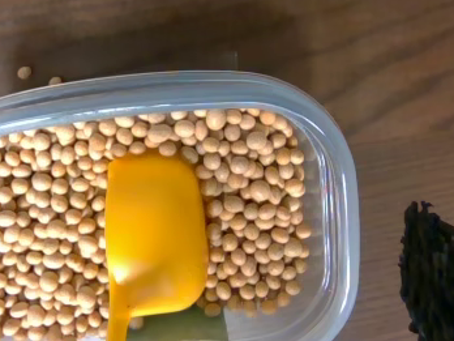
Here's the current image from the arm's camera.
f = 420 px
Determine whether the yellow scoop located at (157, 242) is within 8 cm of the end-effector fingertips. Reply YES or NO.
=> YES
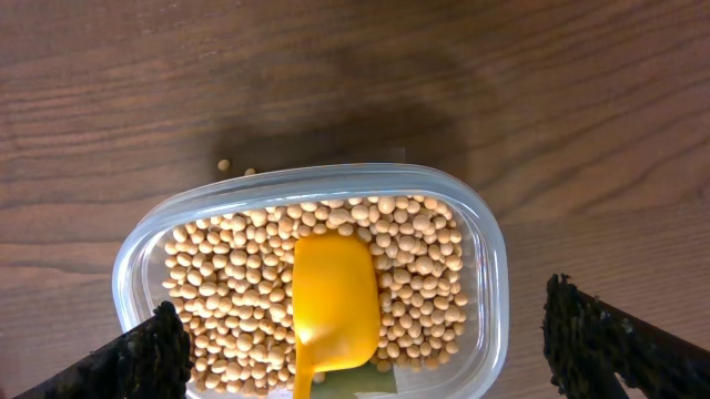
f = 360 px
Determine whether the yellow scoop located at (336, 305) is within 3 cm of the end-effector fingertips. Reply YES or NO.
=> NO
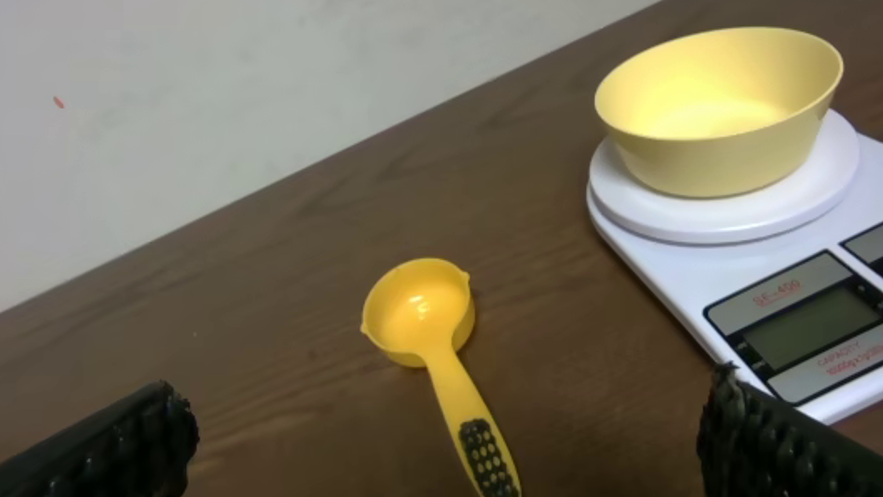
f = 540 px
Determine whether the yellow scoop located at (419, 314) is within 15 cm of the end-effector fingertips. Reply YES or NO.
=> NO
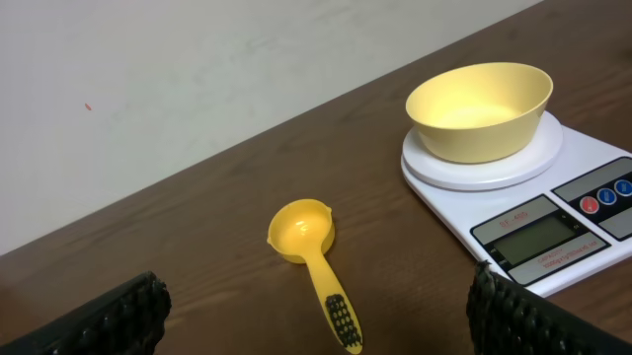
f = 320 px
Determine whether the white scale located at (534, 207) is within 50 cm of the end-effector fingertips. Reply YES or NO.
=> YES
